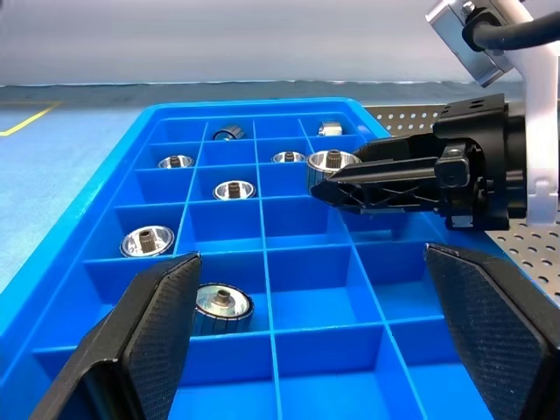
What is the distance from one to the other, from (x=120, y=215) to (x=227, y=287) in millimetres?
94

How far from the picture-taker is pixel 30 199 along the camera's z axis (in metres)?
0.310

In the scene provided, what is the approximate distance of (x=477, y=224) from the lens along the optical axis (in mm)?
160

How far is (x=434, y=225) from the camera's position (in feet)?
0.645

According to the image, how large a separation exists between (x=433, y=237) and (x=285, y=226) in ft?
0.318

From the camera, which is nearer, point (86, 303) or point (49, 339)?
point (49, 339)

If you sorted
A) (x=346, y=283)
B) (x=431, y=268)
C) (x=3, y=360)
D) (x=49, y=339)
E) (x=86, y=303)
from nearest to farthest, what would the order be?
(x=431, y=268) < (x=3, y=360) < (x=49, y=339) < (x=86, y=303) < (x=346, y=283)

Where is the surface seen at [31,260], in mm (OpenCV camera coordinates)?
(-117, 23, 159)

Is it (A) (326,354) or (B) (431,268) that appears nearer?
(B) (431,268)

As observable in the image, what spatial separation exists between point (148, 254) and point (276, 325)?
0.283 feet

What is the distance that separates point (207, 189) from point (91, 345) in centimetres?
21.7

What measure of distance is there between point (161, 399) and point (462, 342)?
0.231 ft

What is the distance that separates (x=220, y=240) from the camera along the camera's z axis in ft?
0.811

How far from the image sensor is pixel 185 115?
1.153ft

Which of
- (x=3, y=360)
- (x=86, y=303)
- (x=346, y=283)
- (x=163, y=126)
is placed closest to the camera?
(x=3, y=360)

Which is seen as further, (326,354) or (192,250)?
(192,250)

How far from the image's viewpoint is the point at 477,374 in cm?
7.8

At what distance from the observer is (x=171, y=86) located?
24.41 inches

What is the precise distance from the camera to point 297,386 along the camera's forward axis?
16.3 cm

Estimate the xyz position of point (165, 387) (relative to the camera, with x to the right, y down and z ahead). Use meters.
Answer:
(-0.024, 0.037, 0.072)

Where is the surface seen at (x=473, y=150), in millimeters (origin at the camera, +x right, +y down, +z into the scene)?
(85, -27, 151)

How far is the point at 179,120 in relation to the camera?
13.26 inches

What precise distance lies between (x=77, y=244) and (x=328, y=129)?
246mm
